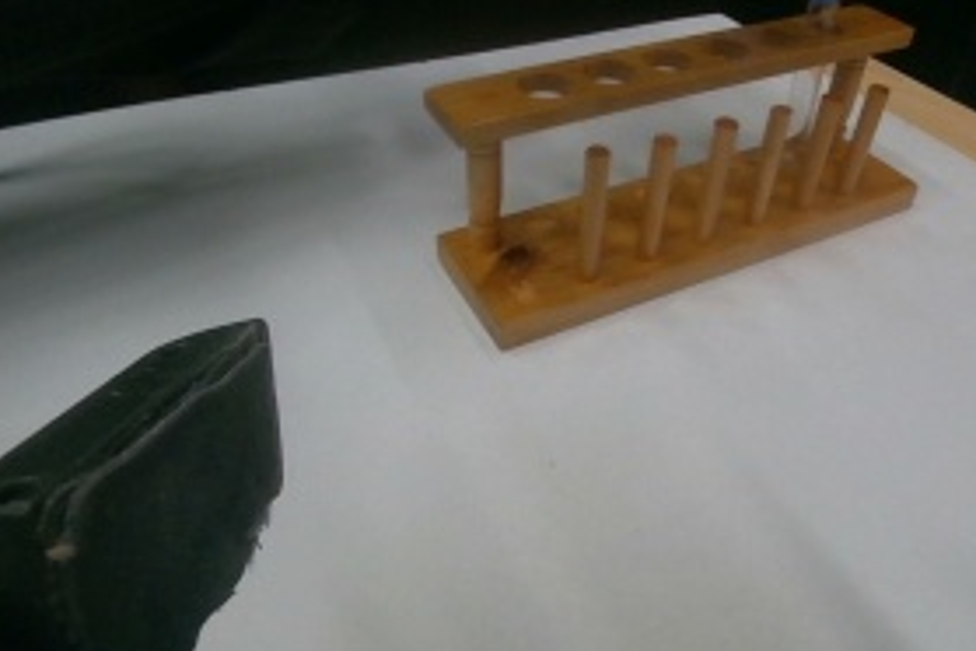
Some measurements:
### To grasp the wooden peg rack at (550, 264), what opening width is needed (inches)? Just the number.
4.2

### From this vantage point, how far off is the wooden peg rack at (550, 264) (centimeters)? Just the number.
32.7

